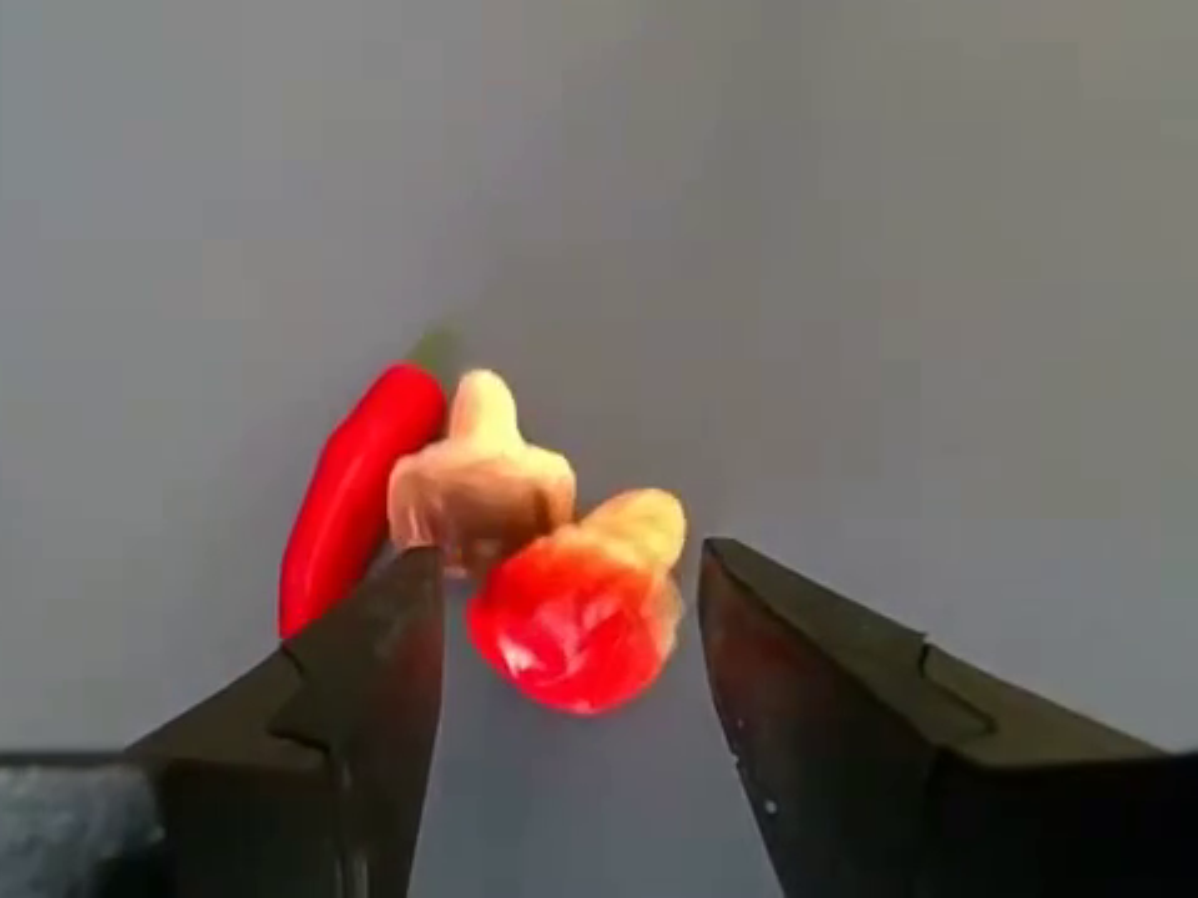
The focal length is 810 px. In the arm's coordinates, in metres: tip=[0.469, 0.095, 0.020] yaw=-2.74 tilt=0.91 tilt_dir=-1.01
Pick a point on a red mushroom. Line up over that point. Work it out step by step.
Red mushroom: at (572, 612)
Spot straight below the gripper: (560, 584)
Offset right in the image ≈ 0.002 m
Offset up in the image ≈ -0.004 m
Image right, in the arm's axes = (cos(yaw), sin(yaw)) = (cos(-2.74), sin(-2.74)) = (-0.920, -0.391)
Image up, in the arm's axes = (-sin(yaw), cos(yaw)) = (0.391, -0.920)
Move = offset right × image right + offset up × image up = 0.002 × (-0.920, -0.391) + (-0.004) × (0.391, -0.920) = (-0.003, 0.003) m
Target = tip + move = (0.469, 0.095) + (-0.003, 0.003) = (0.466, 0.098) m
Length of the move = √((-0.003)² + 0.003²) = 0.004 m
Lined up to begin with (within 0.02 m)? 0.004 < 0.02, so yes
